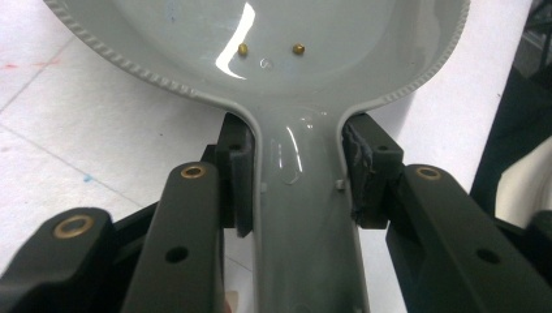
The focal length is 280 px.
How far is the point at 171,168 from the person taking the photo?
0.390ft

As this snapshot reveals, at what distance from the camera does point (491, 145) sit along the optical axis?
266mm

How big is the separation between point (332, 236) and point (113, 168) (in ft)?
0.297

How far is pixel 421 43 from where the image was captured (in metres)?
0.118

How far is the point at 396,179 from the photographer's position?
8.1cm

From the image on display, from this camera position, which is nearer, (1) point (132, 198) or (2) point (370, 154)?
(2) point (370, 154)

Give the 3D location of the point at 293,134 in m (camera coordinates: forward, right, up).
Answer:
(0.098, 0.006, 0.008)

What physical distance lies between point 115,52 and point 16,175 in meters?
0.070

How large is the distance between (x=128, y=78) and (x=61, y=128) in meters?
0.033

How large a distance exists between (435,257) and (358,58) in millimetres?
101

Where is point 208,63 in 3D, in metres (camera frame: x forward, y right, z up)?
(0.115, -0.027, 0.038)

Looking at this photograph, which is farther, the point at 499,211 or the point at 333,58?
the point at 499,211

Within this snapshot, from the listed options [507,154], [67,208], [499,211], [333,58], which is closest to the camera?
[67,208]

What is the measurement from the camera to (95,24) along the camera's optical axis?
8.7 centimetres

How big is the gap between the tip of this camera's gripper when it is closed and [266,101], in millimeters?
19

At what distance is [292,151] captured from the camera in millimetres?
95

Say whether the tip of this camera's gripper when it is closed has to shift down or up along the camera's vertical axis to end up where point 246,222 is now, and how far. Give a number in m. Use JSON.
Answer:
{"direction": "down", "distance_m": 0.025}

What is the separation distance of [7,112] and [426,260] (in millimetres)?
155

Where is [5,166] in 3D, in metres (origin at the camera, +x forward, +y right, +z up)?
(0.108, -0.104, -0.004)

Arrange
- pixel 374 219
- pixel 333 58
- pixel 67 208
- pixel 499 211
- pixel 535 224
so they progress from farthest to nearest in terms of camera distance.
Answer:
pixel 499 211
pixel 333 58
pixel 67 208
pixel 374 219
pixel 535 224

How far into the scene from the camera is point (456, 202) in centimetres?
6.7

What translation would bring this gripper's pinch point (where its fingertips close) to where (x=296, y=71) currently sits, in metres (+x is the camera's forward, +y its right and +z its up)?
(0.018, 0.004, 0.033)

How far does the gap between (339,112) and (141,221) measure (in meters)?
0.072

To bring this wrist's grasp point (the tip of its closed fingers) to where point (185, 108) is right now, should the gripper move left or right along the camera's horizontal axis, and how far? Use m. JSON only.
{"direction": "left", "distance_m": 0.045}

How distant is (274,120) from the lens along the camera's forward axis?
0.101 metres

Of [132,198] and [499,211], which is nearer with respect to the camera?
[132,198]

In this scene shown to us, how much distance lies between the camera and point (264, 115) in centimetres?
10.1
